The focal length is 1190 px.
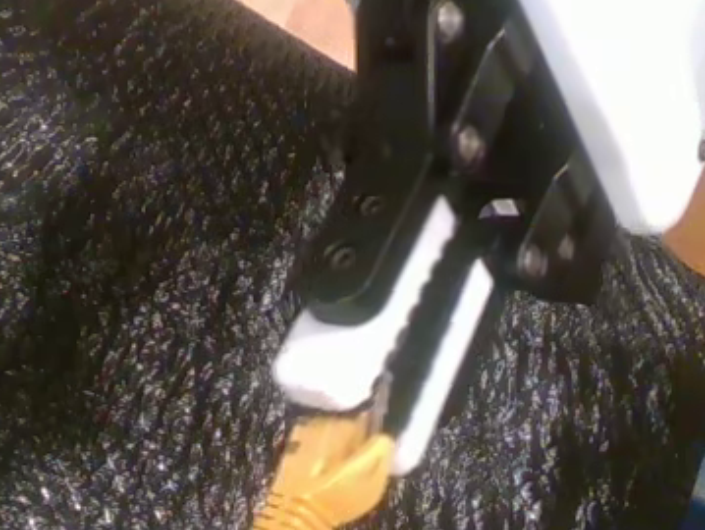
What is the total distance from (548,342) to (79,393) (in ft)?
0.701

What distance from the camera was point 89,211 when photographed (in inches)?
18.68

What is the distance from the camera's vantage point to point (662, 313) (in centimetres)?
58.2

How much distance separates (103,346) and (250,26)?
6.09 inches

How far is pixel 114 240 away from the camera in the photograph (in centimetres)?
47.7

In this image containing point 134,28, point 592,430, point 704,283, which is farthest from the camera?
point 704,283

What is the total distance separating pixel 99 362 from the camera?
1.528ft

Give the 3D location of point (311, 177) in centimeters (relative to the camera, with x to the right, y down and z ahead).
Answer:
(-1.8, -3.8, 51.7)

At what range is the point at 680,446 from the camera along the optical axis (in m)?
0.575

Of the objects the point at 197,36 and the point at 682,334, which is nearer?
the point at 197,36

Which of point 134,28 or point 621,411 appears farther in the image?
point 621,411

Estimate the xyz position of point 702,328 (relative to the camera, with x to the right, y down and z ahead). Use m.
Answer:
(0.168, 0.031, 0.594)

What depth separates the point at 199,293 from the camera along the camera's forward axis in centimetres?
48.7

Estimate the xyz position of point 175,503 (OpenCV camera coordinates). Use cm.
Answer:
(-7.0, 9.5, 46.8)

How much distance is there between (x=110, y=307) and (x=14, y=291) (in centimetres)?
3.8

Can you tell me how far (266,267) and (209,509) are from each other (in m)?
0.103

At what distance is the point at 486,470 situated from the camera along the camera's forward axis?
52.3 centimetres

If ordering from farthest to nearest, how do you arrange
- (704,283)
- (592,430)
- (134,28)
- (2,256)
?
(704,283), (592,430), (134,28), (2,256)

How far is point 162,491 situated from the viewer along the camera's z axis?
466mm

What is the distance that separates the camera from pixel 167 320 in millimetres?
480

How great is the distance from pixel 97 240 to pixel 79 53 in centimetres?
7.7

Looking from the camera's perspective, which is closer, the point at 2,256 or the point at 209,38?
the point at 2,256
